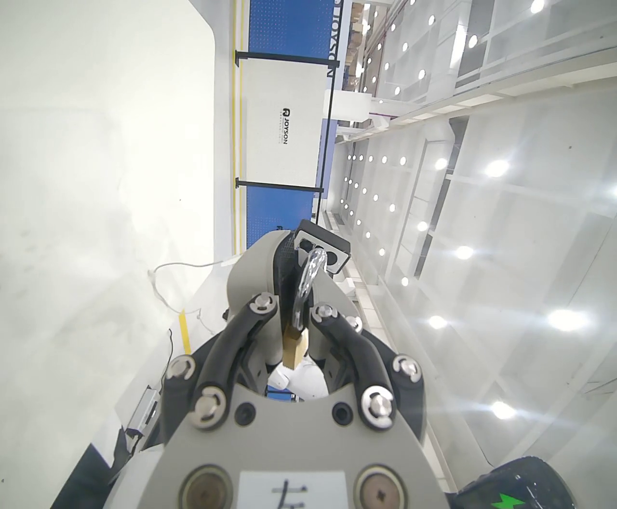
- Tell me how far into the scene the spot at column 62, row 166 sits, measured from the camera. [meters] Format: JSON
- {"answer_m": 0.20}
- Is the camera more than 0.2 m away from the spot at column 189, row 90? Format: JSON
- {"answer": true}
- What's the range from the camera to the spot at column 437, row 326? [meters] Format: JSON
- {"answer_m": 5.77}
